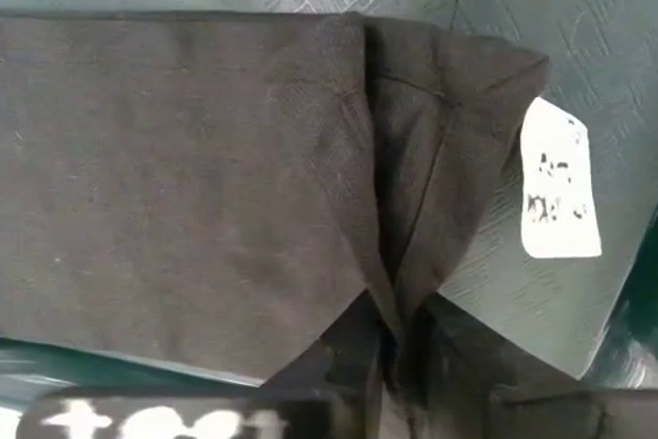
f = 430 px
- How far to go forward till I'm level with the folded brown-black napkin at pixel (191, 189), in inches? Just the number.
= 1.4
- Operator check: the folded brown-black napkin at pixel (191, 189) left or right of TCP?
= left
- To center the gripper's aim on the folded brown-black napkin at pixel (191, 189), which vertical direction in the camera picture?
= up
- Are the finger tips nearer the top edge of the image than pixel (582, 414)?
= yes
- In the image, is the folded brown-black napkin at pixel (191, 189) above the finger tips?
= yes
